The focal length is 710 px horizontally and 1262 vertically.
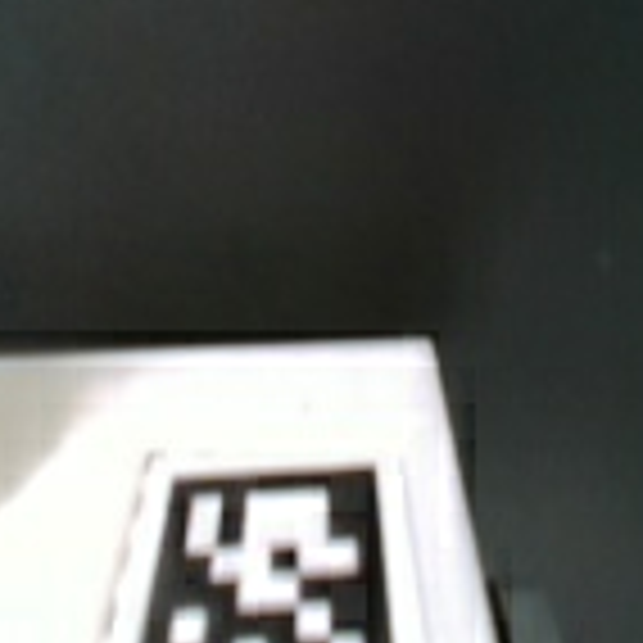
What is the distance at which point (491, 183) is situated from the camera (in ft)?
0.333

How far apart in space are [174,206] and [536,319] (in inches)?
2.11

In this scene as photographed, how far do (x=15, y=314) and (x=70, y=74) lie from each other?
21mm

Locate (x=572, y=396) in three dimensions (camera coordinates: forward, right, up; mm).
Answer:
(108, 38, -6)

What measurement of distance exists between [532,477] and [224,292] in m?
0.049

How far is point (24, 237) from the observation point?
10.1 centimetres

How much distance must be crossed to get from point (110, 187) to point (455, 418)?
0.175 ft

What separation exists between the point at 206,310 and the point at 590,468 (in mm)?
60

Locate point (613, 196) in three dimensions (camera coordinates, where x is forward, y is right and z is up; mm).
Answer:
(102, 42, 10)

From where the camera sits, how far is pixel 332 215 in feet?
0.334

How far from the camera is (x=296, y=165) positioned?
100 mm

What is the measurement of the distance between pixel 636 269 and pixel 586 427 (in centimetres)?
1.5

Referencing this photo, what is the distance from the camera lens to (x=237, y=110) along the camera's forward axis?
9.9 centimetres

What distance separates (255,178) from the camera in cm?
10.0

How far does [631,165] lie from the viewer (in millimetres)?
102

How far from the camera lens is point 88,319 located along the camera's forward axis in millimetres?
103

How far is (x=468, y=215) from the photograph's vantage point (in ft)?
0.336

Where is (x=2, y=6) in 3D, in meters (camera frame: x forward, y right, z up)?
(0.095, -0.042, 0.024)
